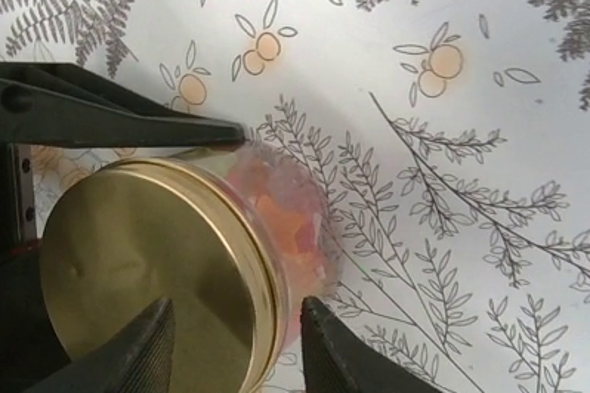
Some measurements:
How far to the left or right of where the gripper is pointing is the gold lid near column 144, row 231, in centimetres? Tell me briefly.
About 2.6 cm to the left, I think.
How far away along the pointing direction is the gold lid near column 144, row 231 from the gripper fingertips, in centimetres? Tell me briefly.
Something like 2.5 cm.
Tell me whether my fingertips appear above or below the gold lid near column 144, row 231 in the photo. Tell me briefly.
In the photo, the fingertips are below the gold lid near column 144, row 231.
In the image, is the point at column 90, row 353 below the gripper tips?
Yes.
